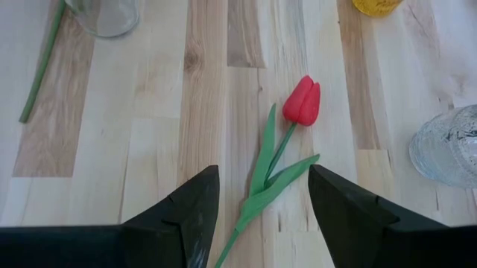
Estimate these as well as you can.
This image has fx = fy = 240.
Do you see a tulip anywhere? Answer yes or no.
Yes

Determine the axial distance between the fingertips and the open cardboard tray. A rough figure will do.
This image doesn't seem to have an open cardboard tray in it.

